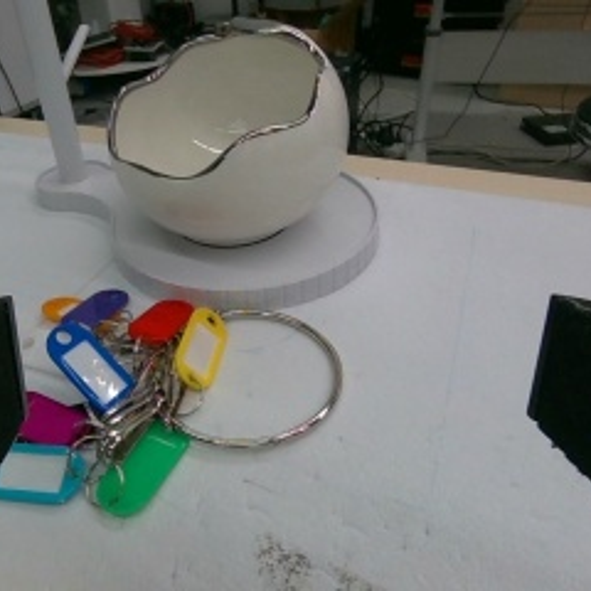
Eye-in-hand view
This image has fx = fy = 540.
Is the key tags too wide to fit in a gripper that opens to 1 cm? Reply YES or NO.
YES
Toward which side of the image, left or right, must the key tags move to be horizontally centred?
right
